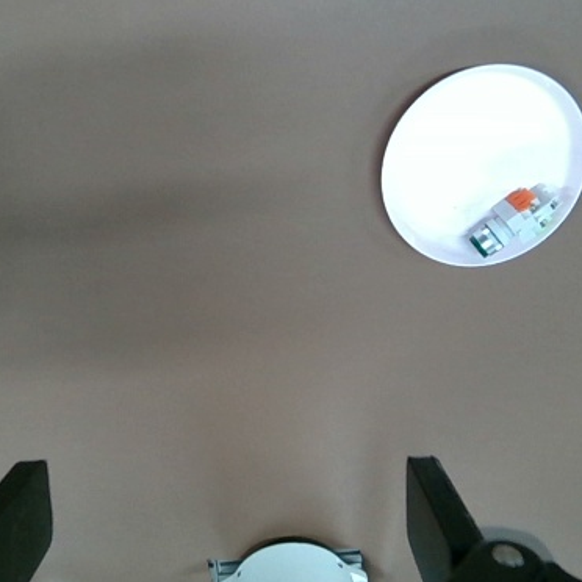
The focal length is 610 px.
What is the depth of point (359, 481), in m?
0.70
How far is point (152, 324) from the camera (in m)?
0.61
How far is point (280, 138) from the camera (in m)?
0.54
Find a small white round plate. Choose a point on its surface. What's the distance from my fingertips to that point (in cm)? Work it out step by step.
Where the fingertips would meet: pixel (228, 469), depth ≈ 16.4 cm
Small white round plate: pixel (492, 130), depth ≈ 53.5 cm
Forward = object depth − fingertip depth = 53.5 − 16.4 = 37.1 cm
Right of the fingertips ≈ 20.9 cm
Down from the fingertips ≈ -16.5 cm
Straight-line distance = √(forward² + right² + down²) = √(37.1² + 20.9² + (-16.5)²) = 45.7 cm
